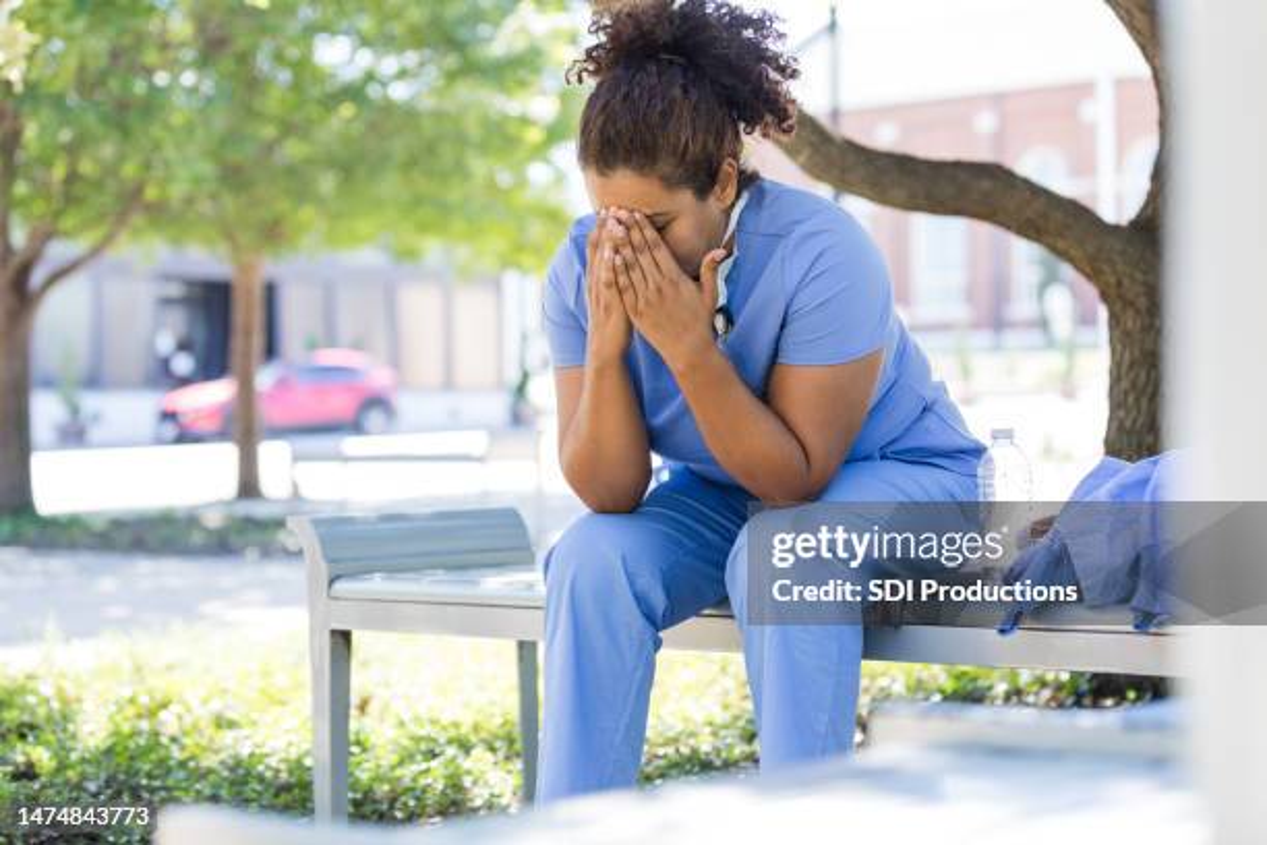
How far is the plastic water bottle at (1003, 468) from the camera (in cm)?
631.3
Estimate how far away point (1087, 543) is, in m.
5.365
